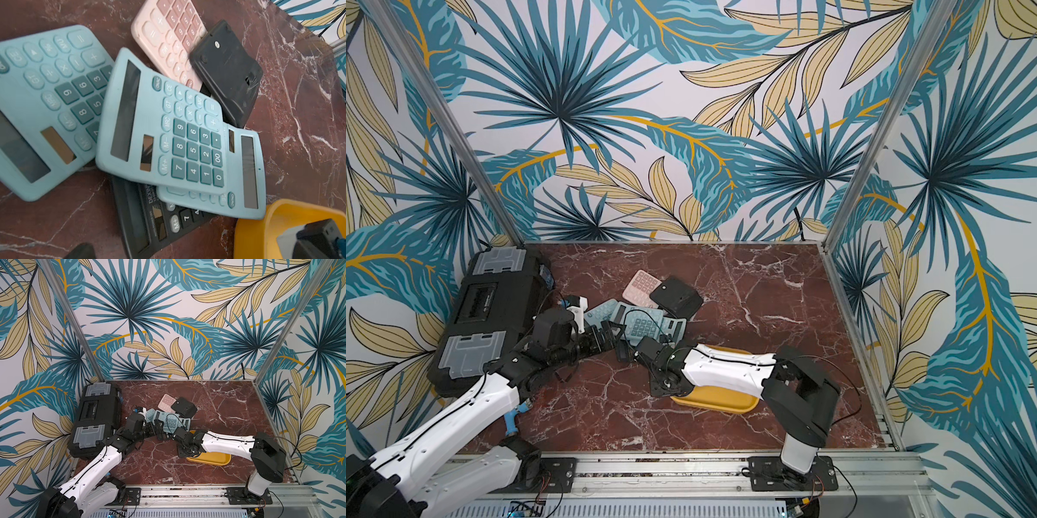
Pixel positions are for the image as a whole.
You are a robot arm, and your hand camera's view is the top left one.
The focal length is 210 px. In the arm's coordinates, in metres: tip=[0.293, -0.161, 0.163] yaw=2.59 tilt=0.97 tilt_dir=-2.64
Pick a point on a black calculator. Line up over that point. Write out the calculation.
Black calculator: at (141, 227)
Where the gripper would land: (118, 230)
Offset right in the image: about 0.023 m
Offset up in the image: about 0.001 m
Image right, in the arm's axes = (cos(yaw), sin(yaw)) = (cos(2.59), sin(2.59)) = (-0.852, 0.524)
Image up, in the arm's axes = (-sin(yaw), cos(yaw)) = (-0.524, -0.852)
Move = offset right * image right + offset up * image up = 0.023 * (-0.852, 0.524) + 0.001 * (-0.524, -0.852) = (-0.020, 0.011) m
Goal = tip + move = (0.293, -0.161) + (-0.020, 0.011) = (0.273, -0.150) m
Length of the move = sqrt((-0.020)^2 + 0.011^2) = 0.023 m
Lined up to begin with (within 0.02 m)? 0.023 >= 0.02, so no
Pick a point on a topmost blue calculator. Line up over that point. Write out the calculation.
Topmost blue calculator: at (170, 131)
Where the gripper would land: (118, 230)
Offset right in the image: about 0.037 m
Offset up in the image: about 0.089 m
Image right, in the arm's axes = (cos(yaw), sin(yaw)) = (cos(2.59), sin(2.59)) = (-0.852, 0.524)
Image up, in the arm's axes = (-sin(yaw), cos(yaw)) = (-0.524, -0.852)
Move = offset right * image right + offset up * image up = 0.037 * (-0.852, 0.524) + 0.089 * (-0.524, -0.852) = (-0.078, -0.056) m
Goal = tip + move = (0.293, -0.161) + (-0.078, -0.056) = (0.215, -0.217) m
Length of the move = sqrt((-0.078)^2 + (-0.056)^2) = 0.096 m
Lined up to begin with (within 0.02 m)? 0.096 >= 0.02, so no
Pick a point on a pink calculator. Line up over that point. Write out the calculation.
Pink calculator: at (170, 22)
Where the gripper would land: (118, 230)
Offset right in the image: about 0.029 m
Offset up in the image: about 0.215 m
Image right, in the arm's axes = (cos(yaw), sin(yaw)) = (cos(2.59), sin(2.59)) = (-0.852, 0.524)
Image up, in the arm's axes = (-sin(yaw), cos(yaw)) = (-0.524, -0.852)
Move = offset right * image right + offset up * image up = 0.029 * (-0.852, 0.524) + 0.215 * (-0.524, -0.852) = (-0.137, -0.168) m
Goal = tip + move = (0.293, -0.161) + (-0.137, -0.168) = (0.156, -0.329) m
Length of the move = sqrt((-0.137)^2 + (-0.168)^2) = 0.217 m
Lined up to begin with (within 0.02 m)? 0.217 >= 0.02, so no
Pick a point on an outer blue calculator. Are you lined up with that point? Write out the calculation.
Outer blue calculator: at (9, 102)
Where the gripper would land: (118, 230)
Offset right in the image: about -0.095 m
Offset up in the image: about 0.093 m
Image right, in the arm's axes = (cos(yaw), sin(yaw)) = (cos(2.59), sin(2.59)) = (-0.852, 0.524)
Image up, in the arm's axes = (-sin(yaw), cos(yaw)) = (-0.524, -0.852)
Move = offset right * image right + offset up * image up = -0.095 * (-0.852, 0.524) + 0.093 * (-0.524, -0.852) = (0.032, -0.129) m
Goal = tip + move = (0.293, -0.161) + (0.032, -0.129) = (0.325, -0.290) m
Length of the move = sqrt(0.032^2 + (-0.129)^2) = 0.133 m
Lined up (within 0.02 m)? 0.133 >= 0.02, so no
